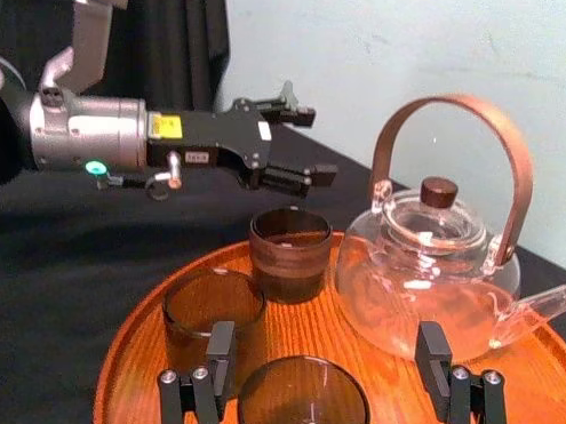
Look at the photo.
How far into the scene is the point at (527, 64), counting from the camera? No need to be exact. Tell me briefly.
Close to 46 centimetres.
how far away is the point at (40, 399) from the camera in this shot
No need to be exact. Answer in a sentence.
That's 30 centimetres.
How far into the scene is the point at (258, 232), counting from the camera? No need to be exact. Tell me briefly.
40 centimetres from the camera.
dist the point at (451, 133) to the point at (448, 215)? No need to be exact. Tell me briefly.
27 centimetres
